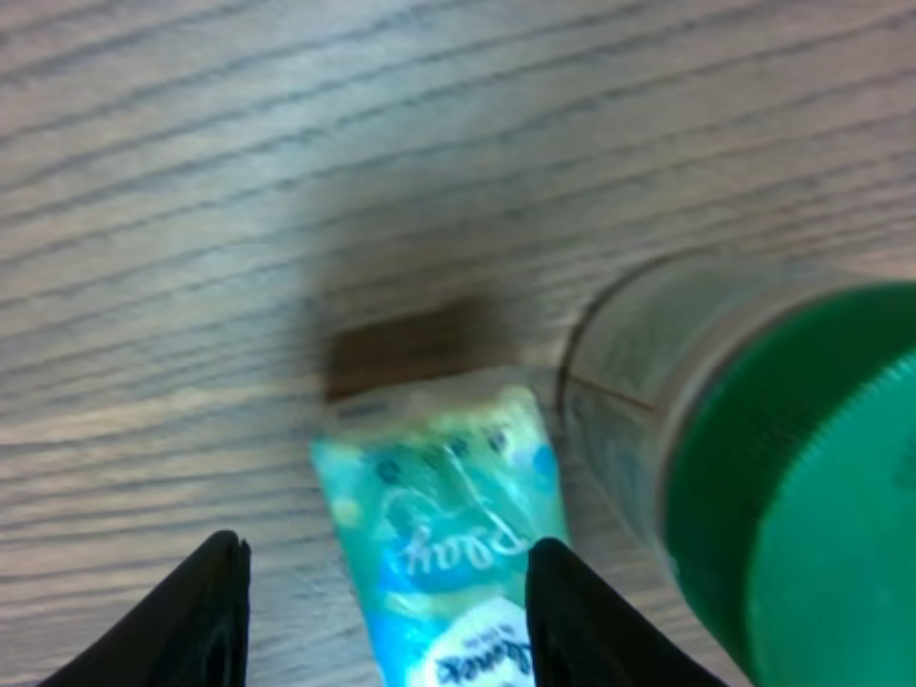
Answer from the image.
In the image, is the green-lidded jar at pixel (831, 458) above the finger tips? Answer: Yes
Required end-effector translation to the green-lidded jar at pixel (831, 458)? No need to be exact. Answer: Right: 5 cm, then up: 3 cm, then back: 1 cm
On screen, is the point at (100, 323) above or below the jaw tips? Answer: Above
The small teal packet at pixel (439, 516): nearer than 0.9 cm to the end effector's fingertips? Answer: No
